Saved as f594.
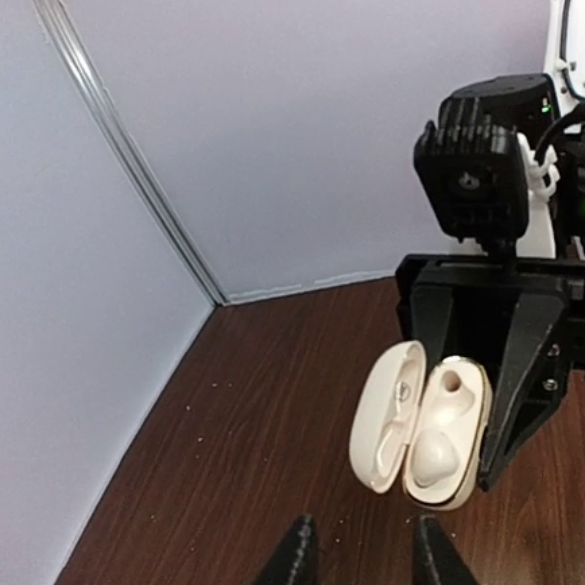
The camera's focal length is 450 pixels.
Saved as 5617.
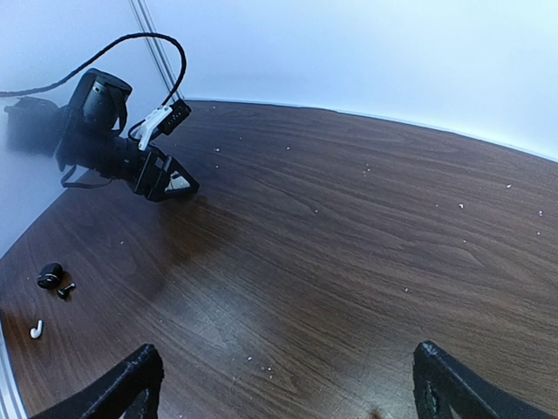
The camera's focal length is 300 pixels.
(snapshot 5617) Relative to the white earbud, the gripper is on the right.
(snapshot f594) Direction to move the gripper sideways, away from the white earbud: left.
